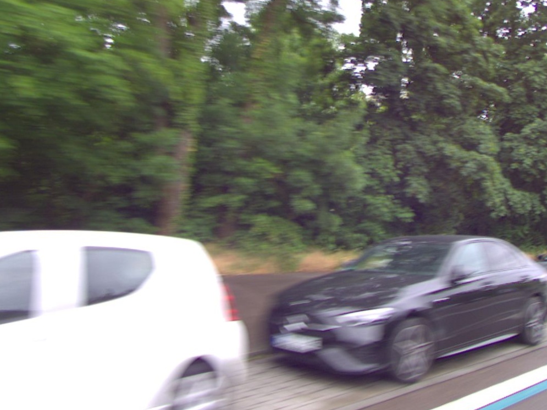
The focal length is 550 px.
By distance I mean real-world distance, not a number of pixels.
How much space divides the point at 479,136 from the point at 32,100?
16317 millimetres

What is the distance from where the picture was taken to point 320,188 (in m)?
15.3

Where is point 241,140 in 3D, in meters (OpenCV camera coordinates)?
(-0.78, -1.51, 13.48)

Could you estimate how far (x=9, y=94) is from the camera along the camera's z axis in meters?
8.40

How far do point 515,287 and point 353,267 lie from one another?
6.67 feet

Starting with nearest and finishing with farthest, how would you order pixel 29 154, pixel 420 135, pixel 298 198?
pixel 29 154 → pixel 298 198 → pixel 420 135

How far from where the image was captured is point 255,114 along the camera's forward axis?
1306 cm

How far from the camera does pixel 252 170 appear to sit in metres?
13.1

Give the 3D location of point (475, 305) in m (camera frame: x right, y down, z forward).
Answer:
(2.31, 1.11, 6.19)

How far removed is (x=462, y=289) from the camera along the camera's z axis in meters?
5.94

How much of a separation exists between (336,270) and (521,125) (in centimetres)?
1929

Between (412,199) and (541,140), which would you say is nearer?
(412,199)

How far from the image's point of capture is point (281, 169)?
15.5 meters

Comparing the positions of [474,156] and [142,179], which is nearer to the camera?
[142,179]

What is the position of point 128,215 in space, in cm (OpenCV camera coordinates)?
(-393, 29, 1486)

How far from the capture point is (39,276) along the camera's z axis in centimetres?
324

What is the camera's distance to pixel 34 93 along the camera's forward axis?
803 centimetres

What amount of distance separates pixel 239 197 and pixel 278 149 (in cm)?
142

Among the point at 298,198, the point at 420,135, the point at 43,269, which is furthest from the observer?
the point at 420,135

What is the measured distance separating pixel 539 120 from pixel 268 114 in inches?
518

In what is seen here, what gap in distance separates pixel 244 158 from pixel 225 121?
39.1 inches

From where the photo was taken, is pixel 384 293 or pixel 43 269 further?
pixel 384 293

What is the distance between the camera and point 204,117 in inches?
544
